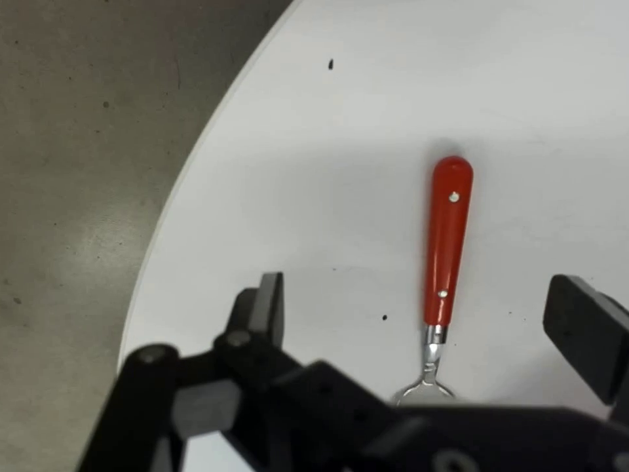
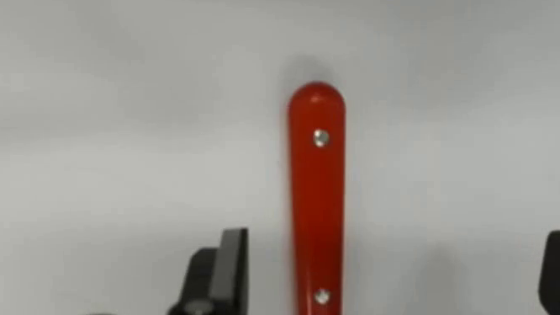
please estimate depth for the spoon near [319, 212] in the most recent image around 189 millimeters
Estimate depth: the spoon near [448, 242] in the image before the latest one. around 221 millimeters
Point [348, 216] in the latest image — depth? around 197 millimeters
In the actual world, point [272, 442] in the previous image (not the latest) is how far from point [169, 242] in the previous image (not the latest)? around 153 millimeters
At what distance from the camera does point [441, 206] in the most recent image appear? around 200 millimeters
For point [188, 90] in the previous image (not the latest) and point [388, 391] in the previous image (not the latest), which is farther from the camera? point [188, 90] in the previous image (not the latest)
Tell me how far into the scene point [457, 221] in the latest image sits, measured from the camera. around 201 millimeters
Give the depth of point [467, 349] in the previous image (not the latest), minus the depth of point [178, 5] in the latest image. 75 millimeters
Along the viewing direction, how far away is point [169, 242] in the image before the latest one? around 234 millimeters
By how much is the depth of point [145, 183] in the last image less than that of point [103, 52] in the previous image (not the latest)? 703 millimeters
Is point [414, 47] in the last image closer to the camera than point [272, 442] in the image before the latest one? no
